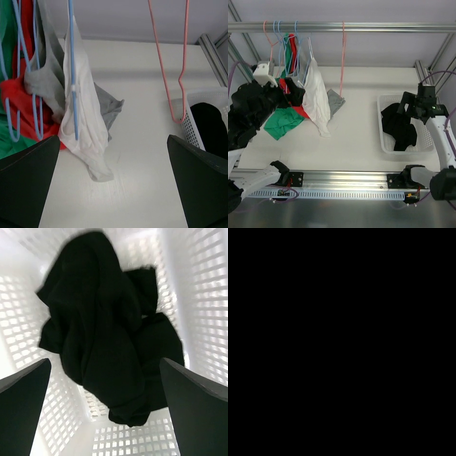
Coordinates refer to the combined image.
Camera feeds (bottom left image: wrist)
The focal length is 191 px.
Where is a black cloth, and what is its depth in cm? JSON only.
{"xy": [100, 334], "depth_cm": 22.7}
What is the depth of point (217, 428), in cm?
7.4
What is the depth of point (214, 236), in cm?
17.6
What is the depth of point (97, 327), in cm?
22.6
